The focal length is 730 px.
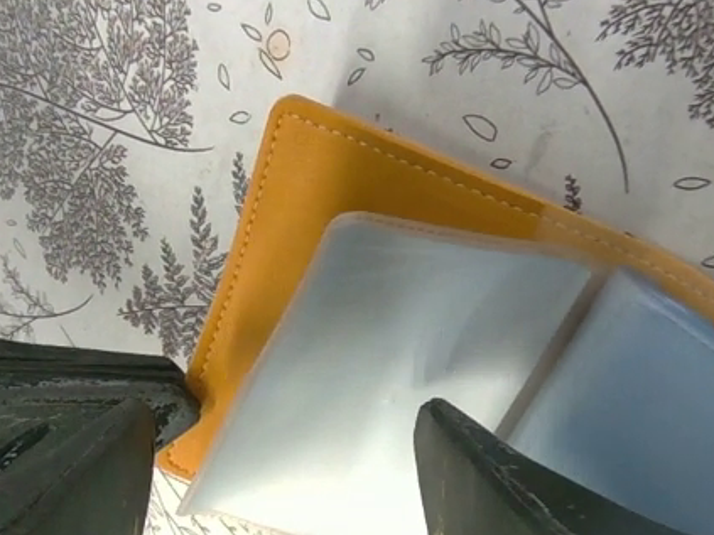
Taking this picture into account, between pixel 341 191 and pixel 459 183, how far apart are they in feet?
0.078

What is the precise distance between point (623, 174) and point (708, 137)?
0.016 metres

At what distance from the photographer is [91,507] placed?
98 mm

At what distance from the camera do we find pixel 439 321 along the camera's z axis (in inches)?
5.80

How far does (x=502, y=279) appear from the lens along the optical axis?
0.145 meters

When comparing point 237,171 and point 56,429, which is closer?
point 56,429

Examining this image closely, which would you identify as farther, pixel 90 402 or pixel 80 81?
pixel 80 81

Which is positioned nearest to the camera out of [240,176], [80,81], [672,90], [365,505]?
[672,90]

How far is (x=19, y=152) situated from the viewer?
0.817 ft

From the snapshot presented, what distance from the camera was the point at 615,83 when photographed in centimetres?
15.0

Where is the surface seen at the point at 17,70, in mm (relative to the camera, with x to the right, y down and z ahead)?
(-116, -67, 244)

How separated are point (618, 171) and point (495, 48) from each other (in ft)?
0.121

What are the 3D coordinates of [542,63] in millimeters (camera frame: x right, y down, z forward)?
(37, -41, 157)

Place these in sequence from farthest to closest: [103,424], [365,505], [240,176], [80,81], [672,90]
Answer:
1. [80,81]
2. [240,176]
3. [365,505]
4. [672,90]
5. [103,424]

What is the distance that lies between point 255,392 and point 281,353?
10mm

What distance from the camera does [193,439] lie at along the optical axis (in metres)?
0.180

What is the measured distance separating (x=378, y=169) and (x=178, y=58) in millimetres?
89

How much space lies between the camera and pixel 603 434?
5.57 inches

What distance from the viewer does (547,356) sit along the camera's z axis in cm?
15.2

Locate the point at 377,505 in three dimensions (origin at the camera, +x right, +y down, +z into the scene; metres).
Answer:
(0.005, 0.056, 0.169)

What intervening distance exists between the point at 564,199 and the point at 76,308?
6.47 inches

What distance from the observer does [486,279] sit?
0.474ft

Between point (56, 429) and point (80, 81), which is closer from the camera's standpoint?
point (56, 429)
